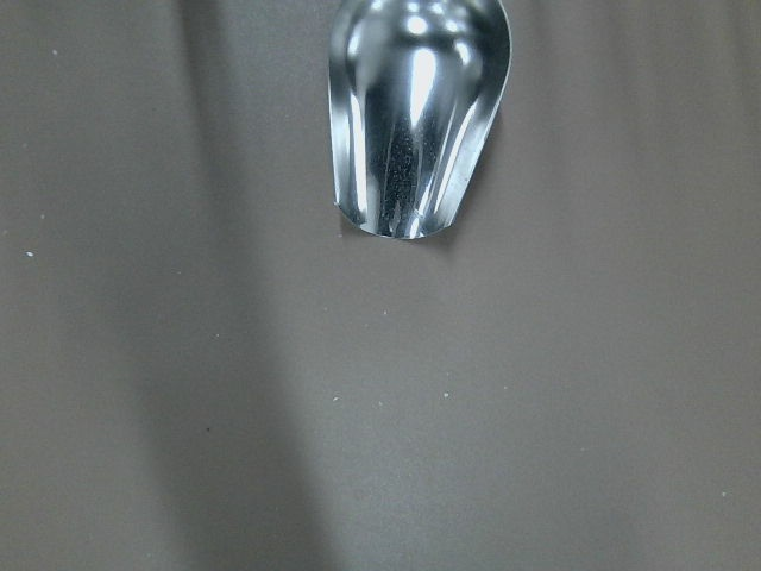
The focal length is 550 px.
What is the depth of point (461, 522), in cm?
34.2
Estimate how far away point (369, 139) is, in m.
0.308
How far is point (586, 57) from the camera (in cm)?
33.0
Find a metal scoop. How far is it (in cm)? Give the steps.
Pixel: (416, 119)
Edge pixels: (329, 120), (494, 120)
Apparent size = 494 − 329 = 165 px
Real size ≈ 9.1 cm
Depth = focal length × real size / apparent size = 550 × 9.1 / 165 = 30.3 cm
